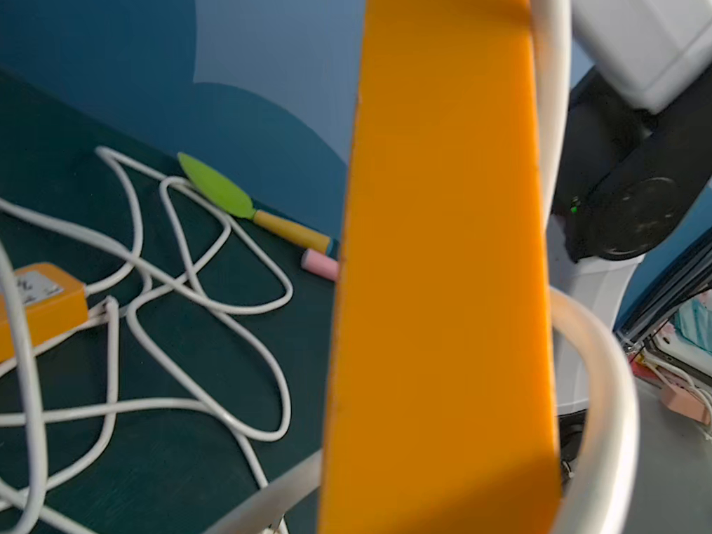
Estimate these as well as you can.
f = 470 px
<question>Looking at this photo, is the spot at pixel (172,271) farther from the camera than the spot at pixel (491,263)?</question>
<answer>Yes.</answer>
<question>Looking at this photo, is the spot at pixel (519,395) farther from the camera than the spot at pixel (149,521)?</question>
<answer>No.</answer>
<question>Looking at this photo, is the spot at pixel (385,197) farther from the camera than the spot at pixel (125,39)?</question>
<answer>No.</answer>
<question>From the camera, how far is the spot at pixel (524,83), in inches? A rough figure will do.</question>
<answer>3</answer>
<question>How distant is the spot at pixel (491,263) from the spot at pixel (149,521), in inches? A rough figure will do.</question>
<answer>14</answer>
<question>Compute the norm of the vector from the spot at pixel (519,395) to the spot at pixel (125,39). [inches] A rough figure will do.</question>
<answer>27</answer>
